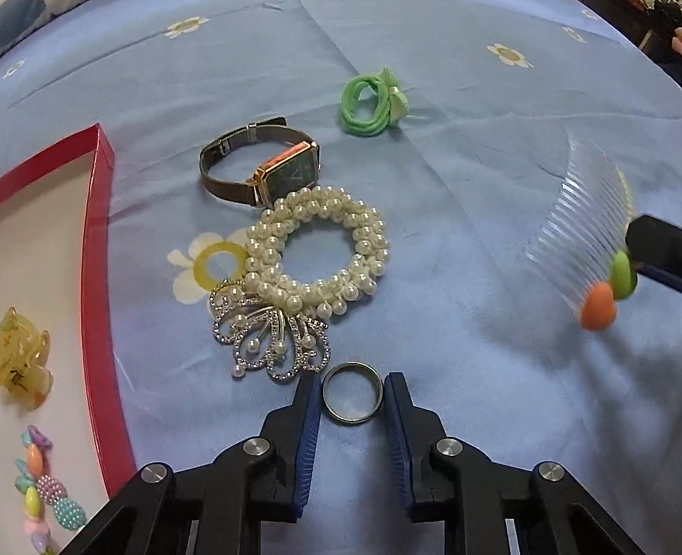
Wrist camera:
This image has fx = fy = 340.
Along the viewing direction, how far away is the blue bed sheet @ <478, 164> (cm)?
17.9 cm
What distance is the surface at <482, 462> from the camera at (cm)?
6.6 cm
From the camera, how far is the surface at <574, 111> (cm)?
23.0 cm
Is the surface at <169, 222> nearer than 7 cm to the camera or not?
No
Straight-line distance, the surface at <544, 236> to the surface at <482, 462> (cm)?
8.1 cm
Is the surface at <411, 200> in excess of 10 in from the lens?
No
